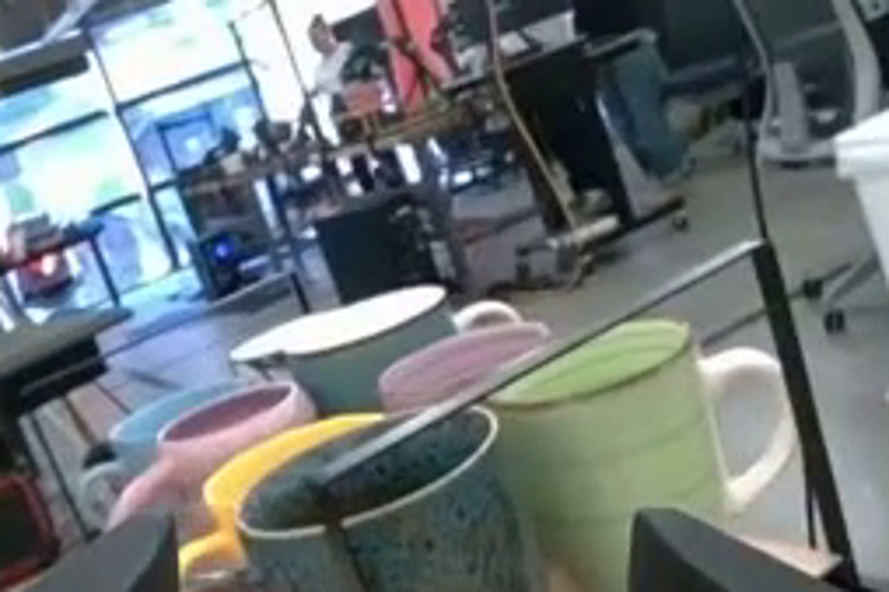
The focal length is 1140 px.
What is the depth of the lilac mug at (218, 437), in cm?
60.4
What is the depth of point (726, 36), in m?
3.82
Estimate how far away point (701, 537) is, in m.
0.10
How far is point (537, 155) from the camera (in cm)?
427.3
